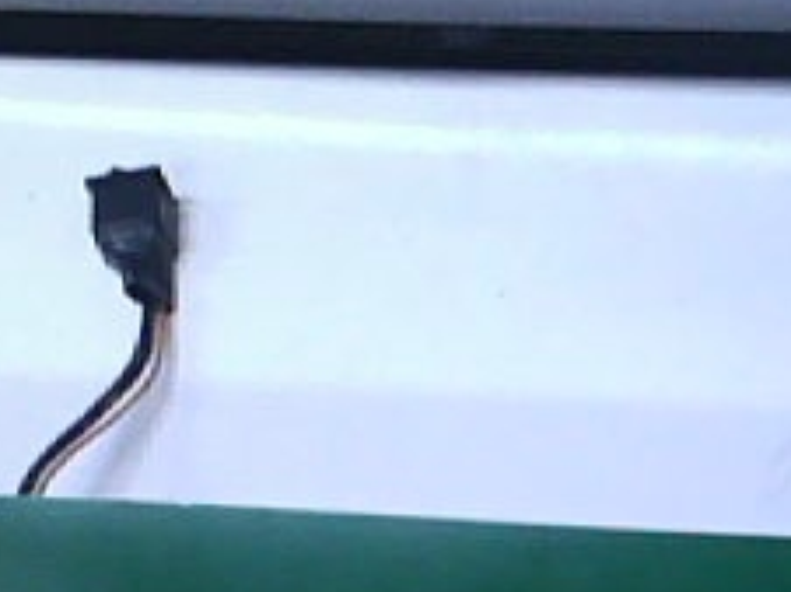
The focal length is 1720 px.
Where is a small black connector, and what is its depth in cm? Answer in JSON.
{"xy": [131, 201], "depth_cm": 45.2}
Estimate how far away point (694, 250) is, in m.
0.44
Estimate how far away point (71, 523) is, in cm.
33.9
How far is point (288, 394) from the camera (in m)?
0.43
